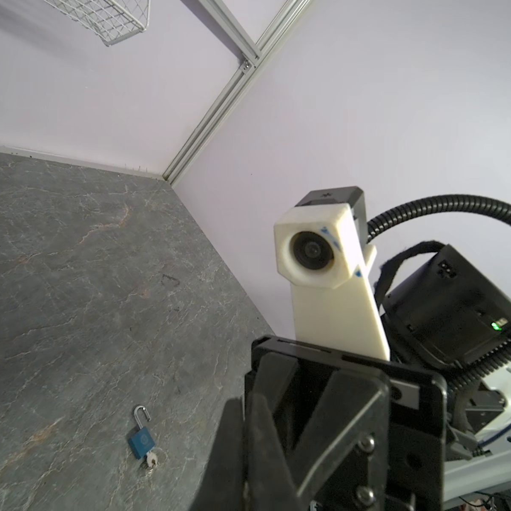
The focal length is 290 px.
### What's the fingertip-to-target distance if the target is the small blue padlock @ (142, 442)?
around 31.5 cm

